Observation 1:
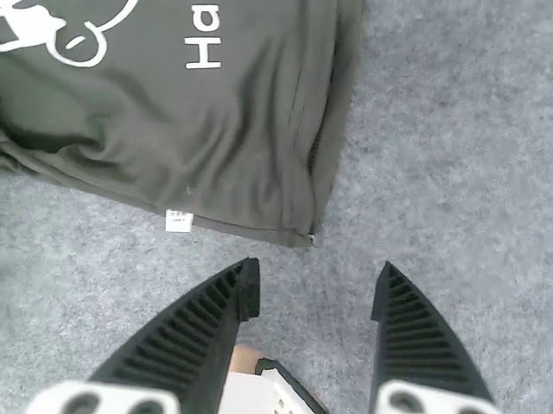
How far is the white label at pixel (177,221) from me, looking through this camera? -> 24.4 centimetres.
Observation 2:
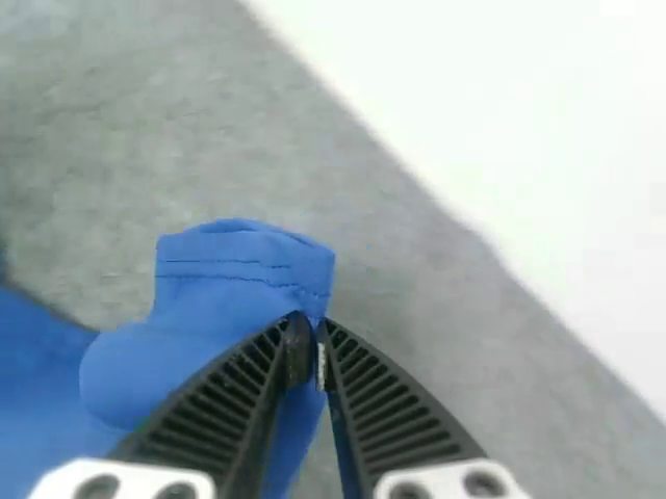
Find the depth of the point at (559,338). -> 42.5 centimetres.
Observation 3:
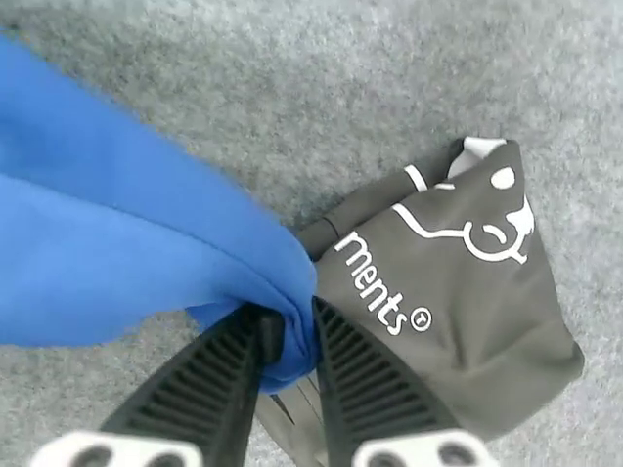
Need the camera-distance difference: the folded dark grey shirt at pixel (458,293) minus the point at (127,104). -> 4.1 centimetres.
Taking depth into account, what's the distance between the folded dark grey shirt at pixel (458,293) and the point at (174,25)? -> 18.5 centimetres.
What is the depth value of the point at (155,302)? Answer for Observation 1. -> 25.6 centimetres.
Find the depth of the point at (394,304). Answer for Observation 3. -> 22.4 centimetres.
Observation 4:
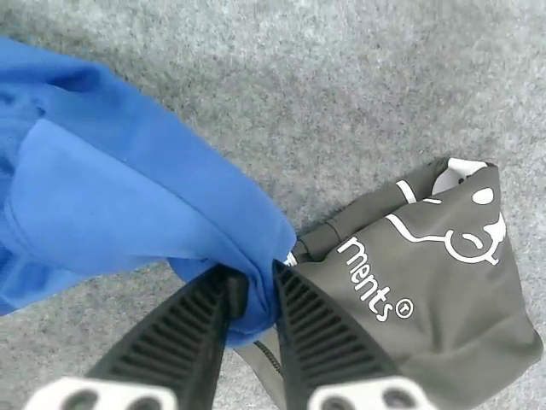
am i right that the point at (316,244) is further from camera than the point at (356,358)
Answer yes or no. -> Yes.
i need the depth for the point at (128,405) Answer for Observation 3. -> 8.5 centimetres.
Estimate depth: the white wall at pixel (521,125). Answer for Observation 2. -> 36.3 centimetres.
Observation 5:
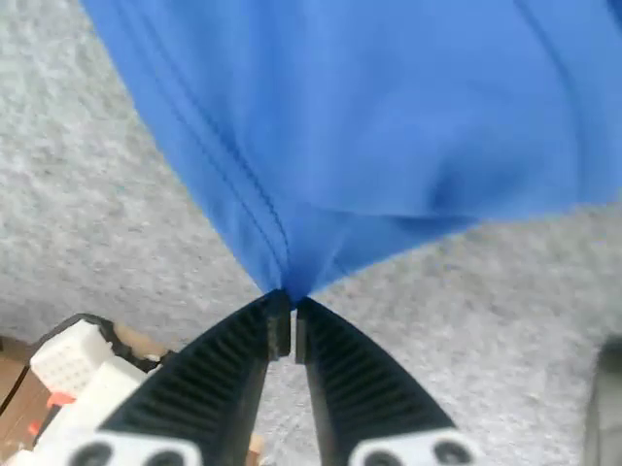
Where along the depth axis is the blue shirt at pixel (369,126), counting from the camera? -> 12.6 centimetres.
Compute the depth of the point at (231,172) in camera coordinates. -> 14.5 centimetres.
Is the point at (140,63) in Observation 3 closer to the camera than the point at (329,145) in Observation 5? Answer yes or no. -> No.
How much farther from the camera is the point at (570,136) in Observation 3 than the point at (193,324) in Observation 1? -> 13.6 centimetres.
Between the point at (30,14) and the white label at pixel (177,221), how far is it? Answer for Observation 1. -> 14.2 centimetres.
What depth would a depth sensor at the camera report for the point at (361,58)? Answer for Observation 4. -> 20.7 centimetres.
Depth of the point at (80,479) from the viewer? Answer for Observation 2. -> 7.1 centimetres.
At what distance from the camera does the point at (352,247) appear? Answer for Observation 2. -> 36.0 centimetres.
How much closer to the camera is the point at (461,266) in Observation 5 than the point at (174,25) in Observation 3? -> 2.8 centimetres.
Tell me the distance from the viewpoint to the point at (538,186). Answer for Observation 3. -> 23.7 centimetres.
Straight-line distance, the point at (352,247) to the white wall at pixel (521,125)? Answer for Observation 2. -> 16.2 centimetres.
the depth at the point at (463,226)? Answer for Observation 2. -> 41.0 centimetres.
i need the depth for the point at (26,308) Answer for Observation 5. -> 24.9 centimetres.
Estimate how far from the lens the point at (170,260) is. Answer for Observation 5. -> 19.5 centimetres.
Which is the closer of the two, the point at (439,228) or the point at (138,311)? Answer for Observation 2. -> The point at (138,311).
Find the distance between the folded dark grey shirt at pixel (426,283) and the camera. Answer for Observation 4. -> 23.5 centimetres.
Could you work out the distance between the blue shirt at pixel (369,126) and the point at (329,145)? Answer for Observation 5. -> 1.3 centimetres.
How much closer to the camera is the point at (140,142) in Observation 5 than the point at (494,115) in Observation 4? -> 6.7 centimetres.
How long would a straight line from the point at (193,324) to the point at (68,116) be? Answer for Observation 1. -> 18.8 centimetres.
